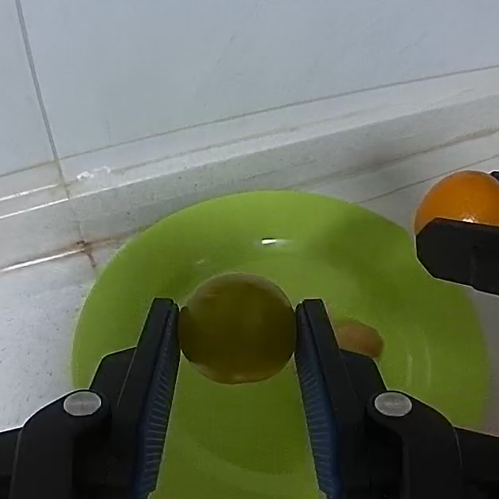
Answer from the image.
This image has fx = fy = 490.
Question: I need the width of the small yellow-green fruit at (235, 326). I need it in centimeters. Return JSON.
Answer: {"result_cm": 2.7}

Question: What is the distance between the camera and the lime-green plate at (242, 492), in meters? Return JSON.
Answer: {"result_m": 0.189}

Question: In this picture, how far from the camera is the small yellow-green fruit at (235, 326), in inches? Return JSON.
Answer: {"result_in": 4.2}

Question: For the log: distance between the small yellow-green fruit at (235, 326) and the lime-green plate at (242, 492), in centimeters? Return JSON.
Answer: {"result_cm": 13.3}

